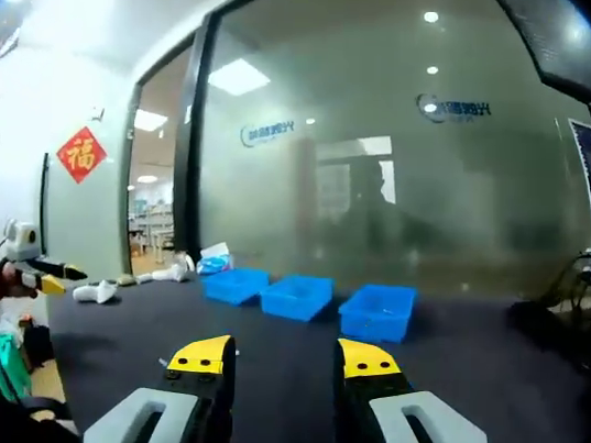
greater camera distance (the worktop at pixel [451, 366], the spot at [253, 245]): spot at [253, 245]
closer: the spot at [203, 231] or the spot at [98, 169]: spot at [203, 231]
